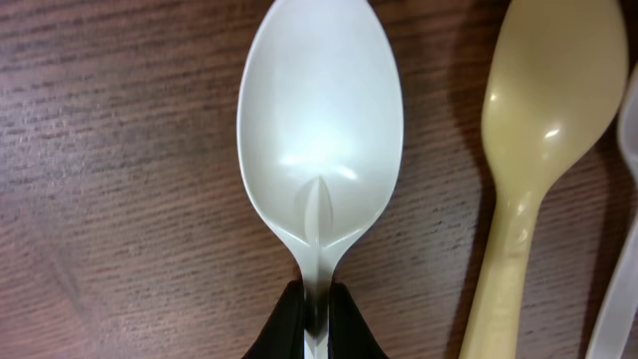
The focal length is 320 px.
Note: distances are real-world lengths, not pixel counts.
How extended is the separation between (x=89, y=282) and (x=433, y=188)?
102 mm

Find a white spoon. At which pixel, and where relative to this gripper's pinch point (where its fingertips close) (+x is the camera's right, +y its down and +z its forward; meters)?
(319, 131), offset (0.001, -0.046, -0.019)

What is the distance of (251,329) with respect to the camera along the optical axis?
10.2 centimetres

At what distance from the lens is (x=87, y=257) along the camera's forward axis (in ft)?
0.295

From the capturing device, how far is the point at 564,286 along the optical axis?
105 mm

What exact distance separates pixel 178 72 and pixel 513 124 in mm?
82

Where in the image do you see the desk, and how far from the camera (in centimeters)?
[111, 179], 8.4 centimeters

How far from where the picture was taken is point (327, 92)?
0.072 meters

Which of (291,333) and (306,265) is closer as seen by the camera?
(291,333)

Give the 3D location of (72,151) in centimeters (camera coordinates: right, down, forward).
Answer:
(-6.1, -0.7, 8.1)

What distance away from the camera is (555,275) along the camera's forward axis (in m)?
0.104

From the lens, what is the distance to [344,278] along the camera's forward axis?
98mm

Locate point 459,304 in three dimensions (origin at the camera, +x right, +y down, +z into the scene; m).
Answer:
(0.046, 0.041, 0.104)

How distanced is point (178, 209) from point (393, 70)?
6.5 centimetres

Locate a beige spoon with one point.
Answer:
(547, 120)

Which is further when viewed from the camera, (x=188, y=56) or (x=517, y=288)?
(x=517, y=288)

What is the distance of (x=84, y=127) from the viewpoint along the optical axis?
79 mm

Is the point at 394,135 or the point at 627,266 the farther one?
the point at 627,266

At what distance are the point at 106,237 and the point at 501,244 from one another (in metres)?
0.112

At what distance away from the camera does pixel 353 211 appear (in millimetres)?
83
